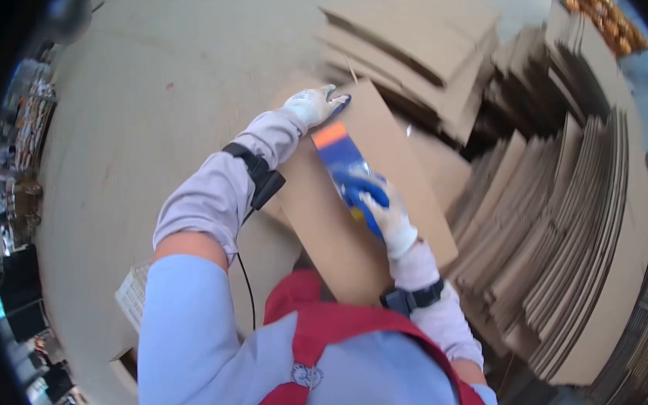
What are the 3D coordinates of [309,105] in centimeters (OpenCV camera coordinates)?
(-2.7, -16.3, 37.5)

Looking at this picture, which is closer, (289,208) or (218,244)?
(218,244)

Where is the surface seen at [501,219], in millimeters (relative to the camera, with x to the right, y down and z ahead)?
(575, 42, 607)

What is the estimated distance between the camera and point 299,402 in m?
0.12

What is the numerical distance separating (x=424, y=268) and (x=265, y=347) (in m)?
0.25

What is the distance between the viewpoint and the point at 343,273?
430mm

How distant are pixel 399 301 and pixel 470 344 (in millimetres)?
146

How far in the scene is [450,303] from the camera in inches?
11.92

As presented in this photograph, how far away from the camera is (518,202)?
0.57 m

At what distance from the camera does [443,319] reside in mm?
290

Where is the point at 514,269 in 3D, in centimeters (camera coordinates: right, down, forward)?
(45.3, 15.3, 41.1)

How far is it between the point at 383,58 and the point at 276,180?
59.6cm

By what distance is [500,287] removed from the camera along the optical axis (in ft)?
1.35

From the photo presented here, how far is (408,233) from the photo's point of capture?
0.32 metres

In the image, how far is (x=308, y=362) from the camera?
0.16 metres

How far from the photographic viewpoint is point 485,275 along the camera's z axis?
1.679 ft

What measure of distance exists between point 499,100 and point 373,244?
0.82m

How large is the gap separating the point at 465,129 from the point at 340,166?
752 millimetres

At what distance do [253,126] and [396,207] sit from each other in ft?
0.78
